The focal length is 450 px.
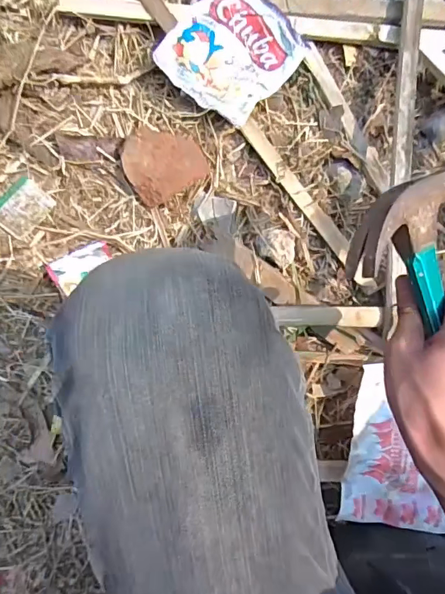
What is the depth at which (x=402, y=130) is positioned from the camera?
470mm

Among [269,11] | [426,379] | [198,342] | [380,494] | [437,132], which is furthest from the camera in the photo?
[380,494]

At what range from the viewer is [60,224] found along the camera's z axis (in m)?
0.53

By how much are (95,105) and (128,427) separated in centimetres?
43.8

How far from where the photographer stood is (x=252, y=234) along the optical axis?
21.26 inches

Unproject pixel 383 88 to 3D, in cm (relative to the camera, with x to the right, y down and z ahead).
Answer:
(18.6, -23.9, 51.3)

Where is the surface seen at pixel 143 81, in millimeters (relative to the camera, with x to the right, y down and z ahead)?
(-89, -244, 505)

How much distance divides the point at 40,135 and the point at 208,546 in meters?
0.47

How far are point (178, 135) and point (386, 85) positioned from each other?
24.5 centimetres

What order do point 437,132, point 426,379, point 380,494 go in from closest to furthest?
point 426,379 < point 437,132 < point 380,494

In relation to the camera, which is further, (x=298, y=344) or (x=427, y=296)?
(x=298, y=344)

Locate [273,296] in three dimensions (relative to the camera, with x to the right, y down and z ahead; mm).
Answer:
(63, -1, 549)

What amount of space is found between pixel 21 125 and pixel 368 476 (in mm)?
589

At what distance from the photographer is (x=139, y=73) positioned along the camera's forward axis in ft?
1.64

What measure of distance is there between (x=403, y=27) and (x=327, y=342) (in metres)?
0.36

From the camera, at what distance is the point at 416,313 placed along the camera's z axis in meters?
0.36

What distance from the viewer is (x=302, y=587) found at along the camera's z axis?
222 millimetres

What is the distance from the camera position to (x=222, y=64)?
0.48 metres

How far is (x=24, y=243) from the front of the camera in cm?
51.8

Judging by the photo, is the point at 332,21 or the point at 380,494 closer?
the point at 332,21

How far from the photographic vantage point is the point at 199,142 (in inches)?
20.41

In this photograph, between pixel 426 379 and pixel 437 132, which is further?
pixel 437 132

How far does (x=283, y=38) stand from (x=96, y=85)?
0.689 ft
